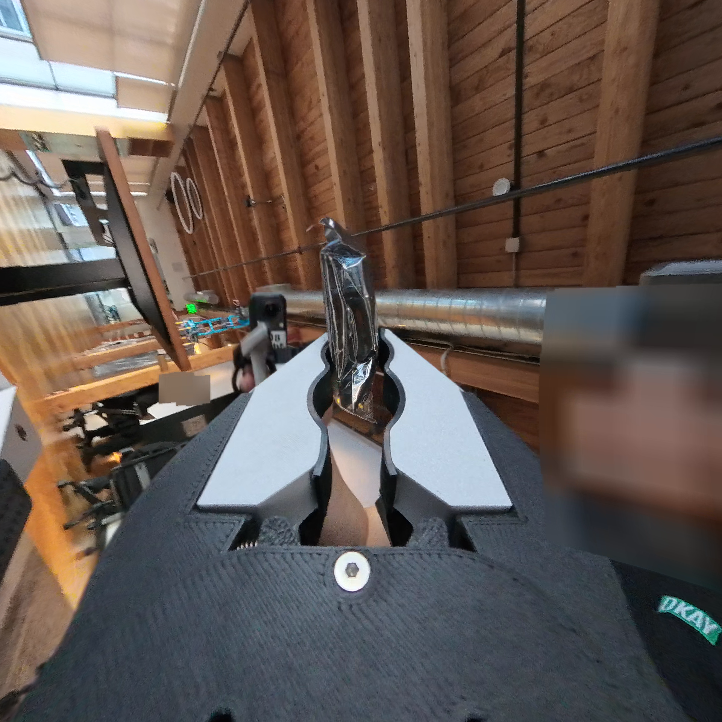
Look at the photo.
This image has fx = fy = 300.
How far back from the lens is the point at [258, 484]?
The point at [258, 484] sits about 6.8 centimetres away.
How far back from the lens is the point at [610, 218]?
The point at [610, 218] sits about 165.4 centimetres away.
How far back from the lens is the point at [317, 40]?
The point at [317, 40] sits about 293.8 centimetres away.
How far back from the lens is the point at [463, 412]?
The point at [463, 412] sits about 8.7 centimetres away.
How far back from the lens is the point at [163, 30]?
The point at [163, 30] sits about 399.6 centimetres away.
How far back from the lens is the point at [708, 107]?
The point at [708, 107] sits about 147.7 centimetres away.
